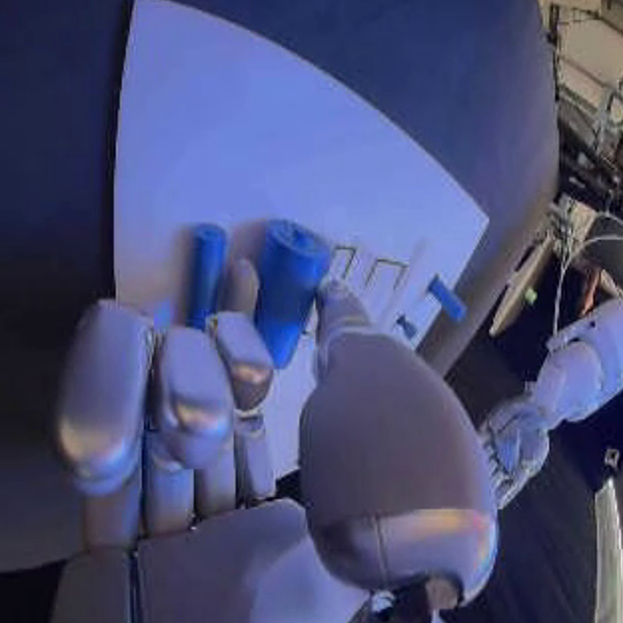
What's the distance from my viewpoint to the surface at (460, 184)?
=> 23.0 cm
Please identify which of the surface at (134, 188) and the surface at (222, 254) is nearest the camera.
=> The surface at (134, 188)
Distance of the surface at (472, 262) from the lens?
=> 36.1 cm
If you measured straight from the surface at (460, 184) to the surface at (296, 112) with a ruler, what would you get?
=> 18.9 cm
